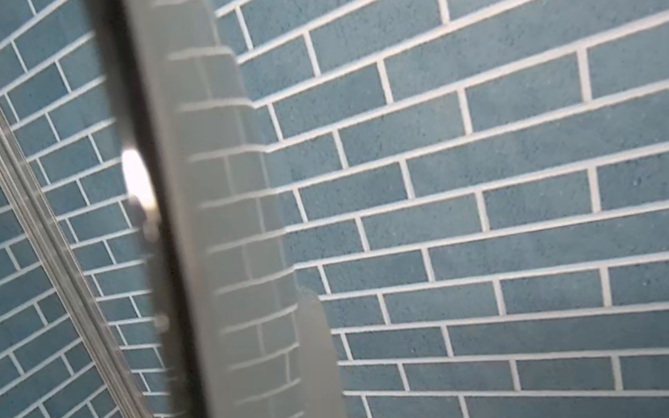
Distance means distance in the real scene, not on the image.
Q: distance between the spot at pixel (598, 353) and the spot at pixel (318, 205)? Answer in a sentence.
=> The 3D distance between the spot at pixel (598, 353) and the spot at pixel (318, 205) comes to 0.306m.
Q: distance between the spot at pixel (481, 184) and the spot at pixel (404, 97)? Answer in a sentence.
=> The 3D distance between the spot at pixel (481, 184) and the spot at pixel (404, 97) comes to 0.100m.
Q: distance between the spot at pixel (467, 169) and the spot at pixel (8, 3)? Answer in a sentence.
=> The 3D distance between the spot at pixel (467, 169) and the spot at pixel (8, 3) comes to 0.586m.
From the camera's point of view, is the spot at pixel (8, 3) or the spot at pixel (598, 353) farther away? Answer in a sentence.
=> Ranking the spot at pixel (598, 353) and the spot at pixel (8, 3) by depth, the farther comes out as the spot at pixel (8, 3).
Say the depth of the spot at pixel (4, 398). Answer in a sentence.
=> The range from the camera to the spot at pixel (4, 398) is 0.722m.
The spot at pixel (404, 97) is how far from the camera? Answer in a sentence.
=> Along the camera's viewing axis, the spot at pixel (404, 97) is 0.523m out.
Can you tell me which is farther away, the spot at pixel (318, 205) or the spot at pixel (467, 169)? Answer in a sentence.
=> Depth comparison of the spot at pixel (318, 205) and the spot at pixel (467, 169): the farther is the spot at pixel (318, 205).
The spot at pixel (481, 184) — depth? Answer in a sentence.
=> From the lens, the spot at pixel (481, 184) is about 0.510m away.
